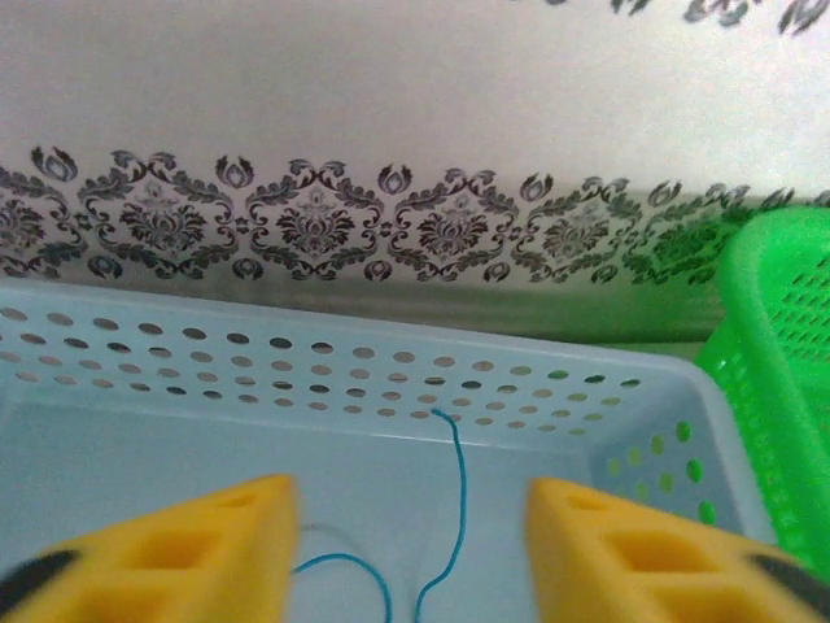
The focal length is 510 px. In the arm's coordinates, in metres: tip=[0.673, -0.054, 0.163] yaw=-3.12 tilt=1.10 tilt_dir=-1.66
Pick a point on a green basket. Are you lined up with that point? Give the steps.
Green basket: at (768, 353)
Where the gripper would land, going straight down: (342, 597)
Error right in the picture ~ 0.138 m
Error up in the picture ~ 0.068 m
Picture right, in the arm's axes = (cos(yaw), sin(yaw)) = (cos(-3.12), sin(-3.12)) = (-1.000, -0.022)
Picture up, in the arm's axes = (-sin(yaw), cos(yaw)) = (0.022, -1.000)
Move = error right * picture right + error up * picture up = 0.138 * (-1.000, -0.022) + 0.068 * (0.022, -1.000) = (-0.137, -0.071) m
Target = tip + move = (0.673, -0.054) + (-0.137, -0.071) = (0.536, -0.125) m
Length of the move = sqrt((-0.137)**2 + (-0.071)**2) = 0.154 m
Lined up (within 0.02 m)? 0.154 >= 0.02, so no
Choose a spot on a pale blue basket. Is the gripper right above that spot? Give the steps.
Pale blue basket: at (145, 403)
Where the gripper would land, going straight down: (342, 597)
Error right in the picture ~ -0.091 m
Error up in the picture ~ 0.070 m
Picture right, in the arm's axes = (cos(yaw), sin(yaw)) = (cos(-3.12), sin(-3.12)) = (-1.000, -0.022)
Picture up, in the arm's axes = (-sin(yaw), cos(yaw)) = (0.022, -1.000)
Move = error right * picture right + error up * picture up = -0.091 * (-1.000, -0.022) + 0.070 * (0.022, -1.000) = (0.093, -0.068) m
Target = tip + move = (0.673, -0.054) + (0.093, -0.068) = (0.766, -0.122) m
Length of the move = sqrt(0.093**2 + (-0.068)**2) = 0.115 m
Lined up (within 0.02 m)? 0.115 >= 0.02, so no
